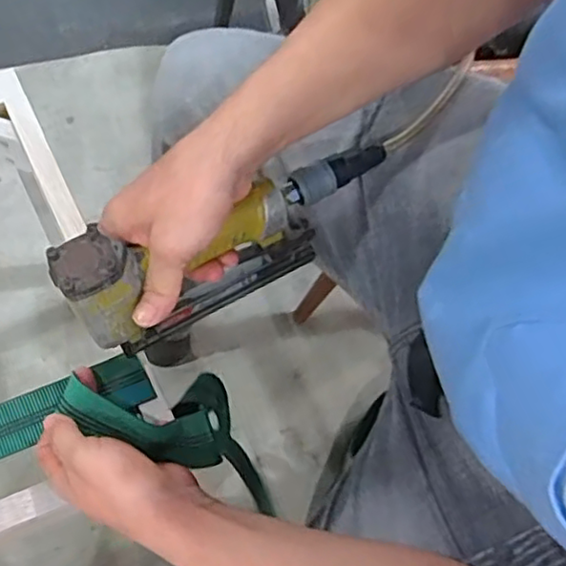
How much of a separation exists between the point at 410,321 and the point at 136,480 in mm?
243

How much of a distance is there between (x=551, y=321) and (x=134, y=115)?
1047 mm

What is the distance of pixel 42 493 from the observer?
0.484 metres

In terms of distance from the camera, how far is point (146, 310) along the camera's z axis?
1.447 feet

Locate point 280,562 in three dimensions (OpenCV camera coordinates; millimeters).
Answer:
(-3, 169, 380)

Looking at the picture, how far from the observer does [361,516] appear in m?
0.450

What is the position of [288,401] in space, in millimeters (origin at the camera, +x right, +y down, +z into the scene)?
(2, 189, 1015)

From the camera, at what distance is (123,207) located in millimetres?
444

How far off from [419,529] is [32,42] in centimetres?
116.2

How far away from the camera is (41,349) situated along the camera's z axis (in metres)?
0.965

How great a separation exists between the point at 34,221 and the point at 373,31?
82.3 cm

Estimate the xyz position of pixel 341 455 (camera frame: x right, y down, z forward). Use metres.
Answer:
(0.080, 0.261, 0.973)

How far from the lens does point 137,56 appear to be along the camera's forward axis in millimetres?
1260

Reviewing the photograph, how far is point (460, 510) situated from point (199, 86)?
38.7 cm

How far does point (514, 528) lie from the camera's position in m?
0.424

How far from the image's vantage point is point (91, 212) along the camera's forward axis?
109.7cm

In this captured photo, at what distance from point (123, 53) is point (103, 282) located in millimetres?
968

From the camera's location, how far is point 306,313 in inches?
41.85
